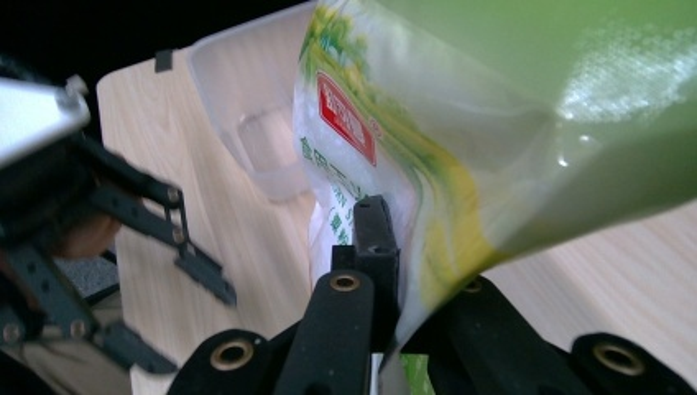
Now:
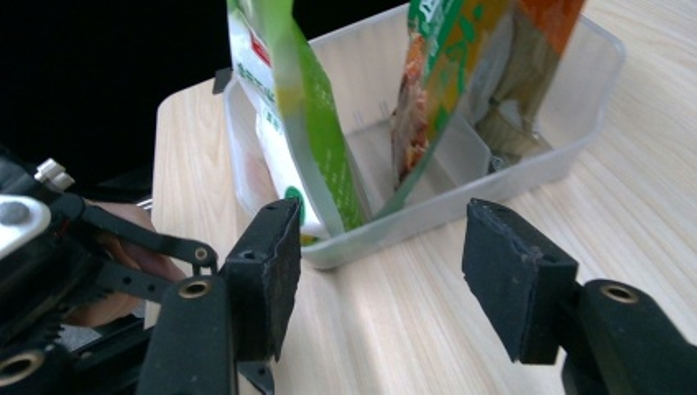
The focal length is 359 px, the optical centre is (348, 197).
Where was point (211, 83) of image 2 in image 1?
[151, 63]
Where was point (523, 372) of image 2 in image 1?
hidden
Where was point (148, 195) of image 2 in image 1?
hidden
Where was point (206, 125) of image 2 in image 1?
[152, 100]
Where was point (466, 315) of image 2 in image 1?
hidden
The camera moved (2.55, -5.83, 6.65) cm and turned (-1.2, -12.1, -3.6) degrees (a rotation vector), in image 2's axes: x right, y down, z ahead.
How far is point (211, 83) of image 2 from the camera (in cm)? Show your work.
In image 1: (151, 63)
Lens distortion: small
Corrected for the turn = (151, 63) rotated by (1.2, 12.1, 3.6) degrees = (247, 57)
Shift in x = 247 - 211 = 36 px
Pixels from centre = 247 - 348 = -101 px
Depth = (focal length × move right - pixels from centre × move ahead) / shift = (359 × 2.55 - (-101) × 6.65) / 36 = (915.45 - (-671.65)) / 36 = 1587.1 / 36 = 44.1 cm
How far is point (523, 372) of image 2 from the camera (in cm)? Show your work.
In image 1: hidden, so can't triangulate
Depth by eye ≈ 20.3 cm
